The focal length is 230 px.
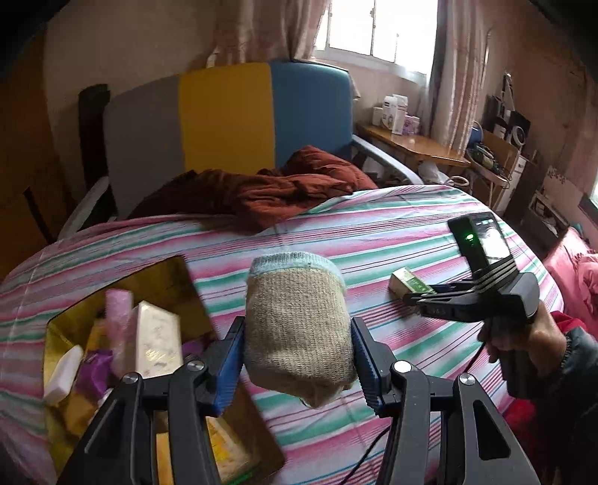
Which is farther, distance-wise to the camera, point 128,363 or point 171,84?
point 171,84

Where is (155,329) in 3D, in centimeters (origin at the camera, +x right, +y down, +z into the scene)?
(-14.8, 7.1, 19.8)

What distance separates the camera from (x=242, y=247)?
37.3cm

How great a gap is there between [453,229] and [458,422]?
18.8 cm

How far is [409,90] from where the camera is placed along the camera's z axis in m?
1.097

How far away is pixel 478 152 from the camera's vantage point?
1.203 metres

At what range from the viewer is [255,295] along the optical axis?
103mm

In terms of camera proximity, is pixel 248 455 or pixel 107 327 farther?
pixel 107 327

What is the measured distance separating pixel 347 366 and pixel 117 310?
0.846ft

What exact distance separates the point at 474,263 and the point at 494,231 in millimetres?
51

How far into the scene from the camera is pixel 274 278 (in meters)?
0.103

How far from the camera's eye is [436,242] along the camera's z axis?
1.399 feet

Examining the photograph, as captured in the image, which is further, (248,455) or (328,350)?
(248,455)

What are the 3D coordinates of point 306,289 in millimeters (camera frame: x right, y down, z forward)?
(4, 12, 99)

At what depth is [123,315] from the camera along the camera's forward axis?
20.7cm

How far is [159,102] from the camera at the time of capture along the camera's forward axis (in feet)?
2.048

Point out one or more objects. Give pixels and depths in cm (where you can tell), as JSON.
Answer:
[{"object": "rolled sock", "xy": [295, 321], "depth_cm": 9.0}, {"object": "storage box", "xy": [67, 328]}]

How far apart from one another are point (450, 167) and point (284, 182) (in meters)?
1.185
